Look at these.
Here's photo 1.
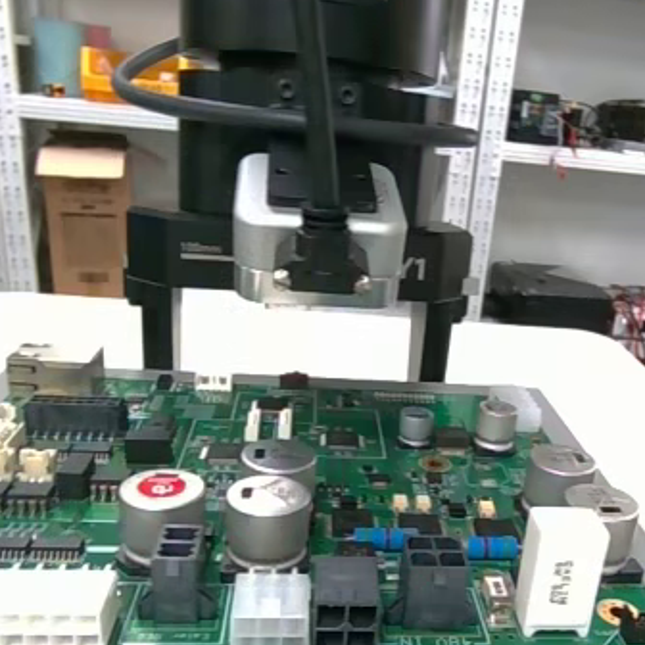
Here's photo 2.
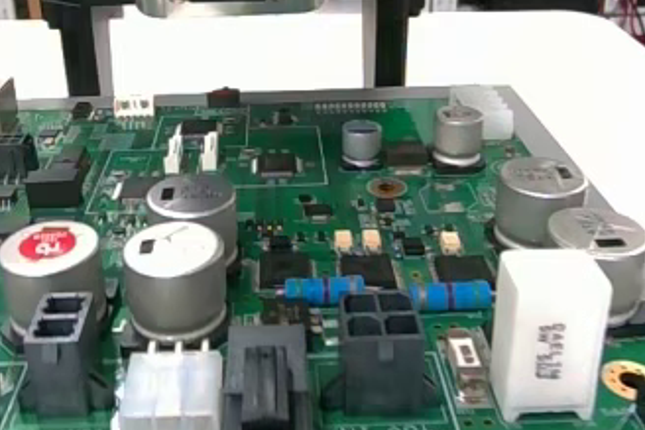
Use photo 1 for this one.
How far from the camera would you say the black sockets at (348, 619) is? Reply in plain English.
Roughly 14.5 centimeters from the viewpoint.
